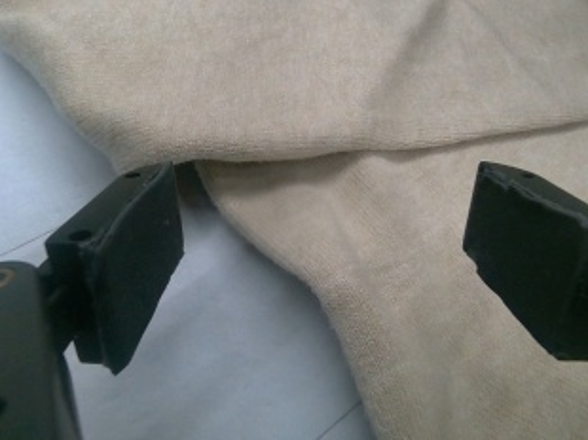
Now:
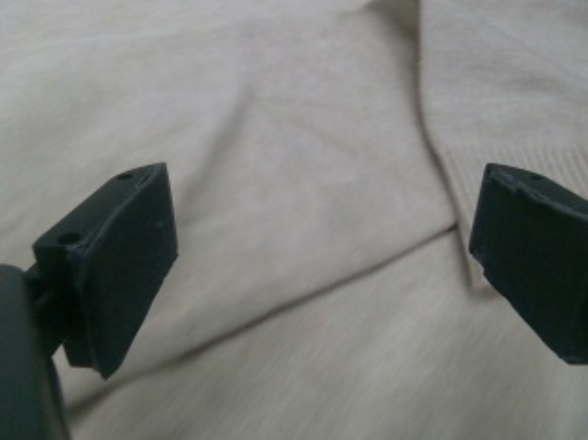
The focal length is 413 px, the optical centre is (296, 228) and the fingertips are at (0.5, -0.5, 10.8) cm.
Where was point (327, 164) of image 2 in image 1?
[522, 46]
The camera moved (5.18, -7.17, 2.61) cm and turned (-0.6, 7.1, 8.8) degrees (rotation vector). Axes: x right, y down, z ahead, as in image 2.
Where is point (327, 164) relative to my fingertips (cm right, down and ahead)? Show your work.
Same point in image 1: (522, 46)
Lens distortion: small
Corrected for the turn = (522, 46) rotated by (0.6, -7.1, -8.8) degrees = (432, 23)
Shift in y = 23 - 164 = -141 px
Pixels from centre = 23 - 228 = -205 px
Depth = (focal length × move down - pixels from centre × move ahead) / shift = (413 × (-7.17) - (-205) × 2.61) / (-141) = (-2961.21 - (-535.05)) / (-141) = -2426.16 / (-141) = 17.2 cm
Right of the camera = (x - centre x) × depth / focal length = (327 - 296) × 17.2 / 413 = 1.3 cm
Down from the camera = (y - centre y) × depth / focal length = (164 - 228) × 17.2 / 413 = -2.7 cm
From the fingertips = (right, down, depth) - fingertips = (1.3, -2.7, 17.2) - (0.5, -0.5, 10.8) = (0.8, -2.2, 6.4) cm
Between the fingers? no
